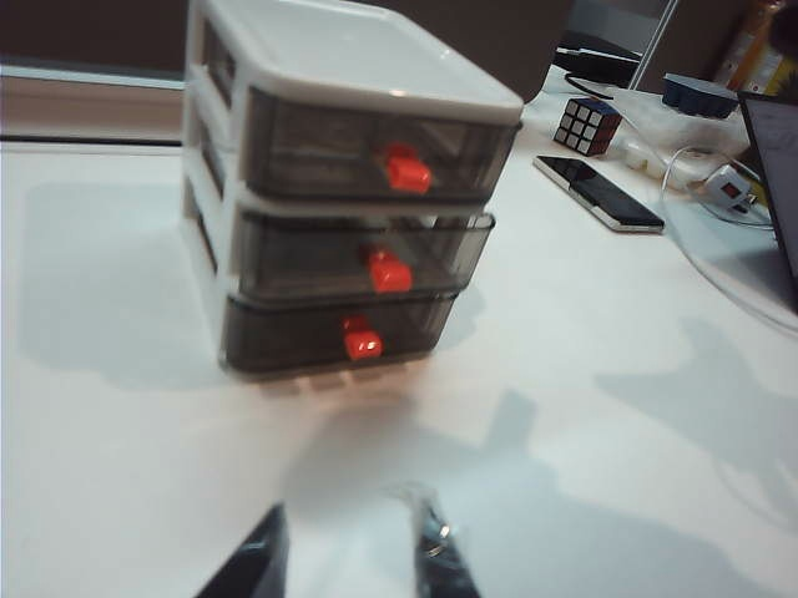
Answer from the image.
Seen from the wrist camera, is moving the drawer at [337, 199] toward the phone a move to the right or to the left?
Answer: right
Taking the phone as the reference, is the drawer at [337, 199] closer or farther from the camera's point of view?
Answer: closer
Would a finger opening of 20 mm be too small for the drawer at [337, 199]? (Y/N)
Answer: Y
